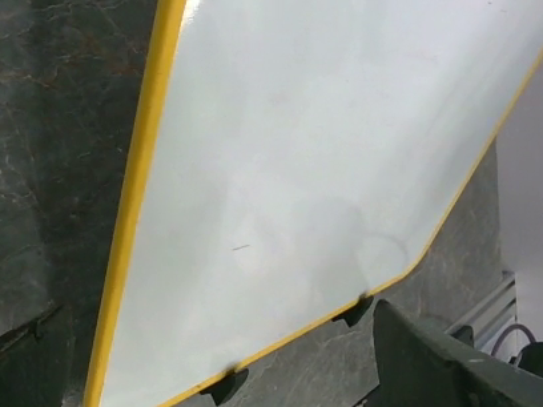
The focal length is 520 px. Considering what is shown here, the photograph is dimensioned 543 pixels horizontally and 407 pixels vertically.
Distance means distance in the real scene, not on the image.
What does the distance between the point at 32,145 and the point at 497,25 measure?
26.0 cm

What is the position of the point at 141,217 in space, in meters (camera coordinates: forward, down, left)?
(0.180, 0.005, 0.045)

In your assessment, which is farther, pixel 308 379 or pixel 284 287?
pixel 308 379

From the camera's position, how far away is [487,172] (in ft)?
2.471

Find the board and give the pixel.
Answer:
[328,138]

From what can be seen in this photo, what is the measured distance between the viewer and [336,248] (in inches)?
12.88

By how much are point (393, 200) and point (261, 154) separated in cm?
16.3

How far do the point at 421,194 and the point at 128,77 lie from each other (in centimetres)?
22.0

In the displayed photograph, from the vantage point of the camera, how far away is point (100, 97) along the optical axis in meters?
0.280

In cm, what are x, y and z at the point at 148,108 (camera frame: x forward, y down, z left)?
(15.6, -2.8, 3.7)

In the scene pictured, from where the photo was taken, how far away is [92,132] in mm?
276

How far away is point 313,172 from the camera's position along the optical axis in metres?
0.251

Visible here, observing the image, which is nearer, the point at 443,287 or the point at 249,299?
the point at 249,299

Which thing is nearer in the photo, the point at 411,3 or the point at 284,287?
the point at 411,3

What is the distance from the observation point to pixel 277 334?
13.19 inches

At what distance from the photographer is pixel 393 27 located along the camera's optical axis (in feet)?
0.761

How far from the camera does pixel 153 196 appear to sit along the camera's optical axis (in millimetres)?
178

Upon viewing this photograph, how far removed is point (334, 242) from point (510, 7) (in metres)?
0.164
